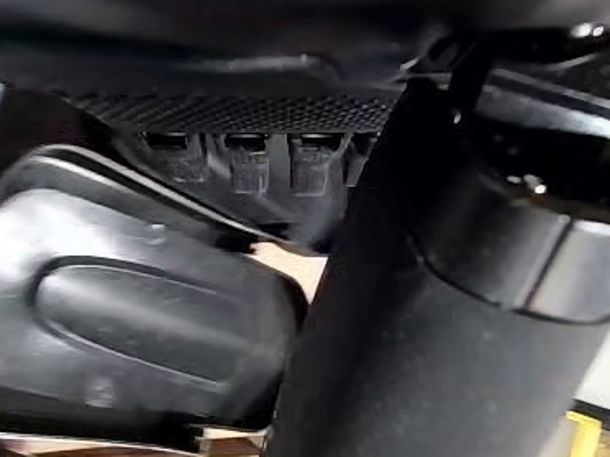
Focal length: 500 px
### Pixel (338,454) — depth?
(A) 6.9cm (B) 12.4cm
A

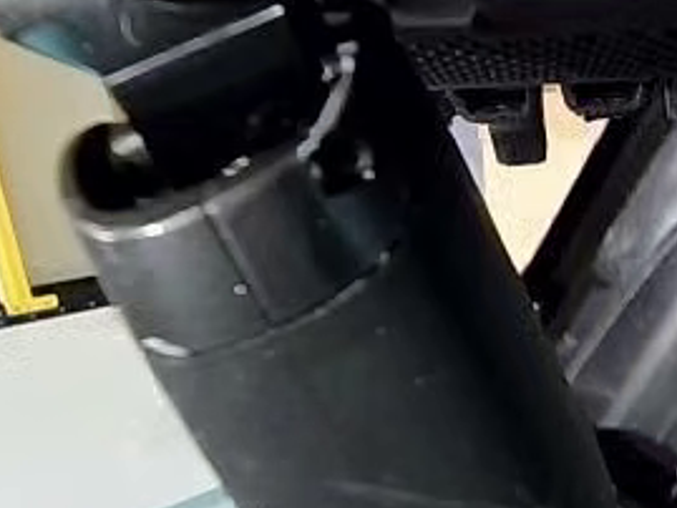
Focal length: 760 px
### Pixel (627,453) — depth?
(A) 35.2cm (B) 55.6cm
A

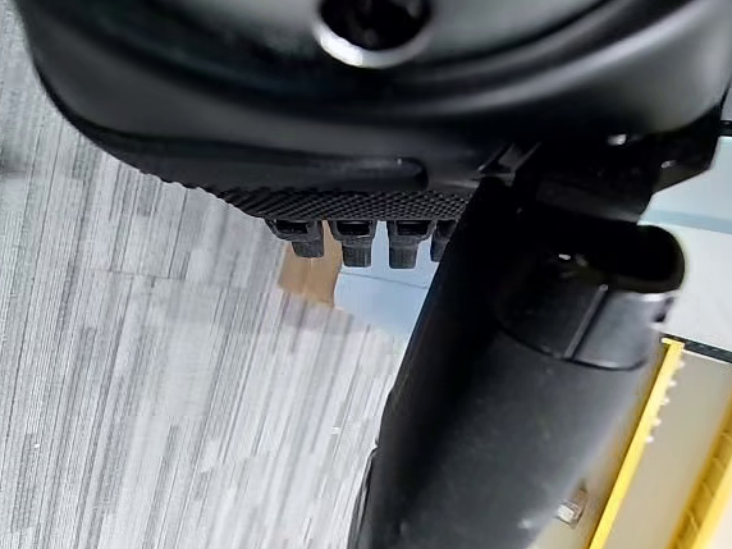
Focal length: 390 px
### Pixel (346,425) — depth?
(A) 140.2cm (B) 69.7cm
A

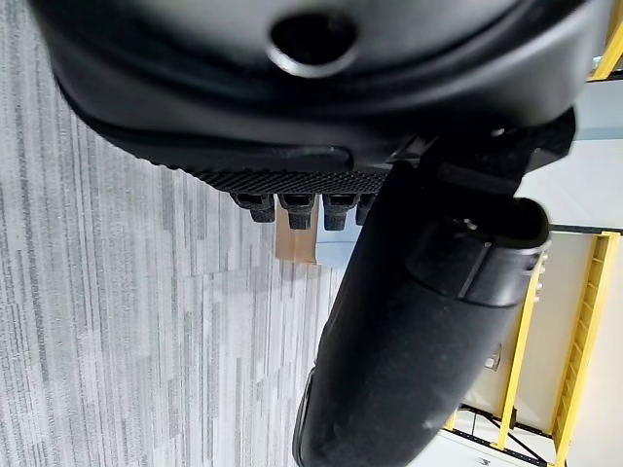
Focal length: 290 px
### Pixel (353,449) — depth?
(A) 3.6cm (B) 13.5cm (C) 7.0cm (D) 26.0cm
C

